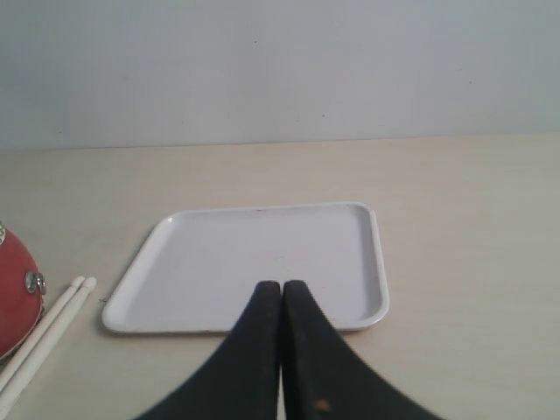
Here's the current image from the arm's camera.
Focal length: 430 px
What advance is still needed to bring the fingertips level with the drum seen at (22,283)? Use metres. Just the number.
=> 0.244
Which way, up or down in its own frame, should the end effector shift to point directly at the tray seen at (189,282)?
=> down
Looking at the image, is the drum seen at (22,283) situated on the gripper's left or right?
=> left
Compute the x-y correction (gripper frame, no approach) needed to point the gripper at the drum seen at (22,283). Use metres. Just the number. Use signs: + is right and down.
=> [-0.231, 0.142]
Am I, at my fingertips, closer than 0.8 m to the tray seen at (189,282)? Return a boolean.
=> true
